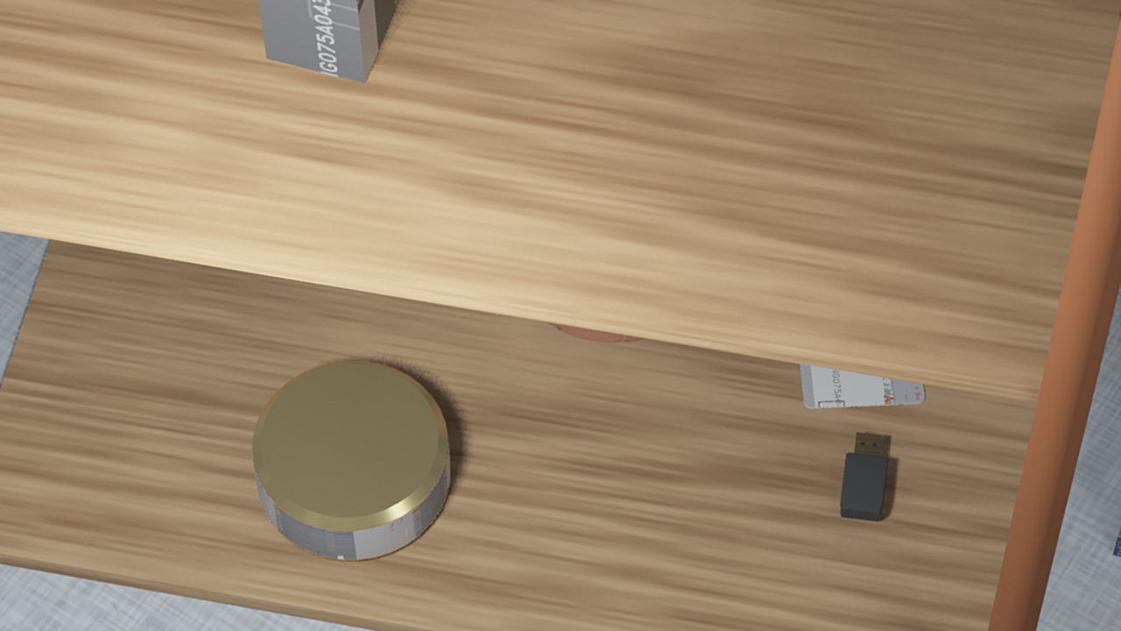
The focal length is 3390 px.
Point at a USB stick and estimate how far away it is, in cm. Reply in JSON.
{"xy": [864, 479], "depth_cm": 148.2}
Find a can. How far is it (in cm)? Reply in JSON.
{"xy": [351, 460], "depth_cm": 145.8}
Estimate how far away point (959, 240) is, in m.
1.229
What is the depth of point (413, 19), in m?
1.285
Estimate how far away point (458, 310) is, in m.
1.540
